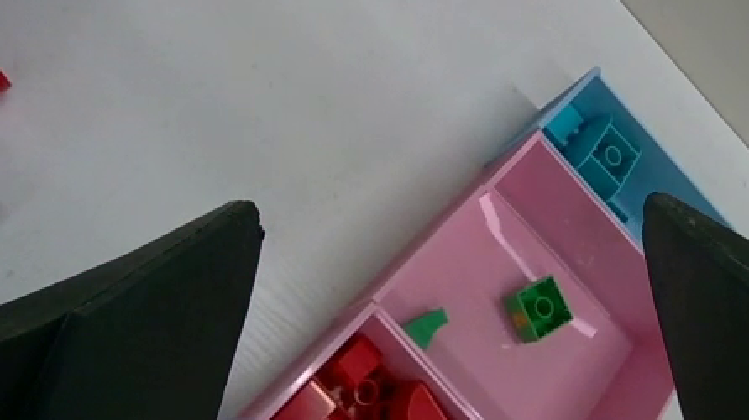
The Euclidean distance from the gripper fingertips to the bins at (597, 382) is 34 cm.
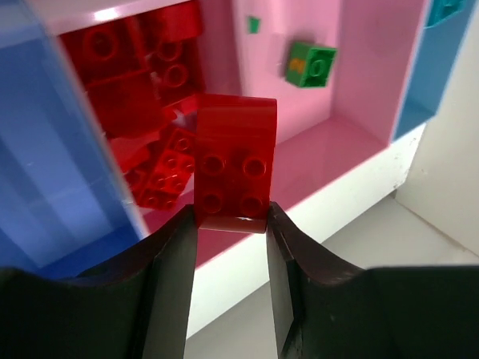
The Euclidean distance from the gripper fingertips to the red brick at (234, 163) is 3 cm.
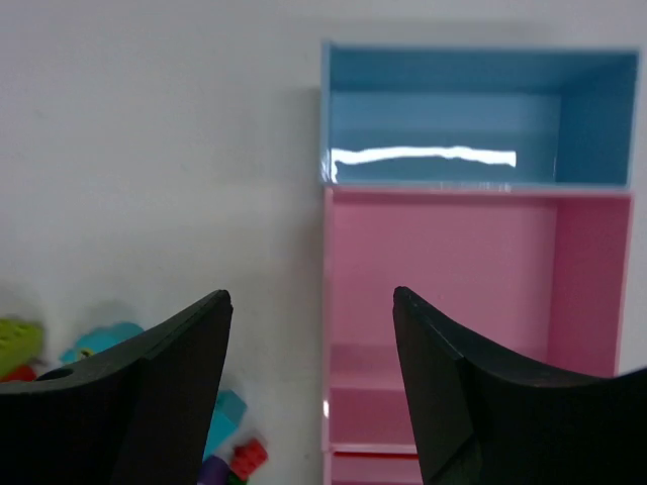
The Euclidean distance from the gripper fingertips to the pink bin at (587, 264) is 20 cm.
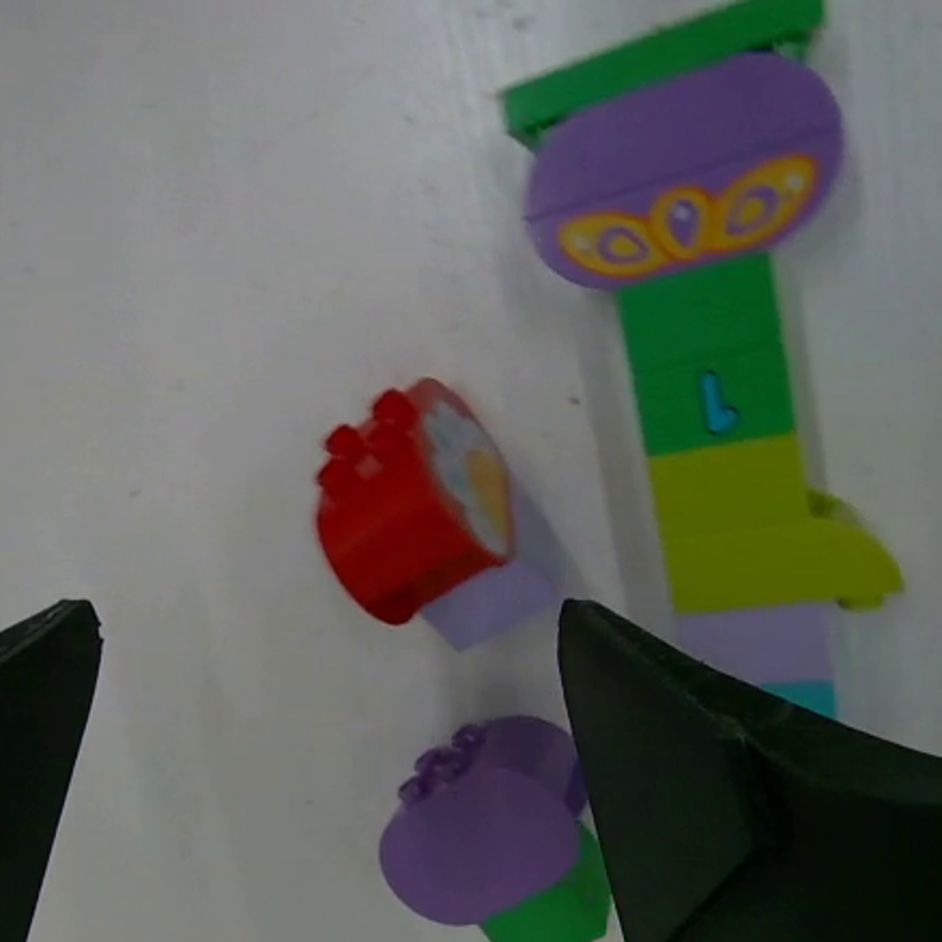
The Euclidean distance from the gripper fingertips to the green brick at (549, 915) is 13 cm.
